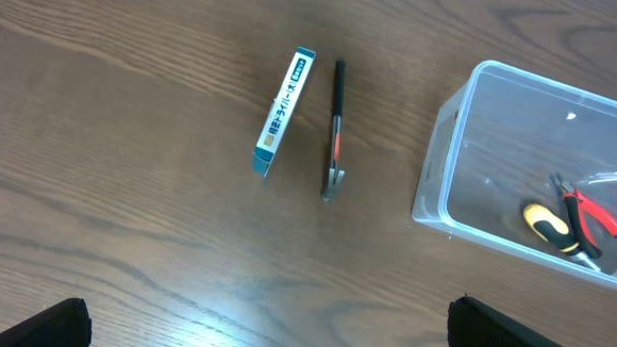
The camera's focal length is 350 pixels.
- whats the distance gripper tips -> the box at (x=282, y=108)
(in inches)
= 11.7
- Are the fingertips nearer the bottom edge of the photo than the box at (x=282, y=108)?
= yes
